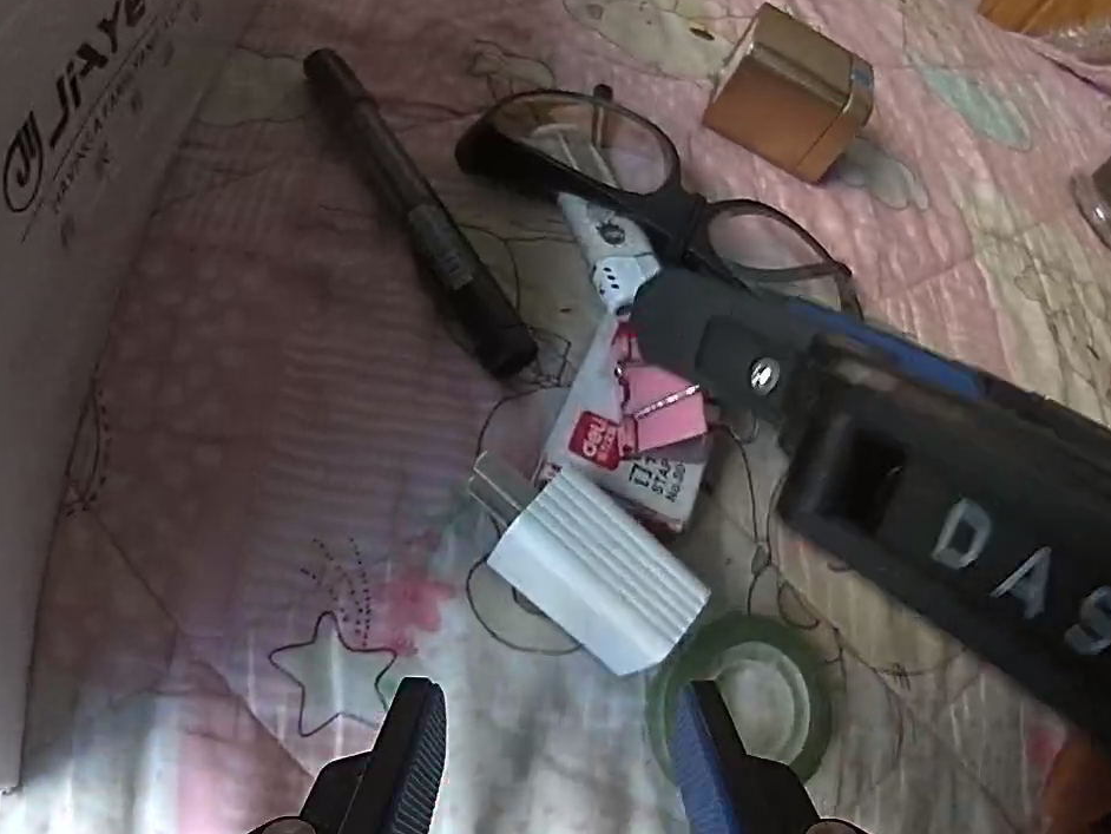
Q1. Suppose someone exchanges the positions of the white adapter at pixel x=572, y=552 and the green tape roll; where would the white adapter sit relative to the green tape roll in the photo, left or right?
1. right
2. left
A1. 1. right

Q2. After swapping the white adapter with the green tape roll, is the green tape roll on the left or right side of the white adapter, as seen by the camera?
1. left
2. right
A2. 1. left

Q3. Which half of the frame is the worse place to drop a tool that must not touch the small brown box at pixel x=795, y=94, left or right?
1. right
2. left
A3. 1. right

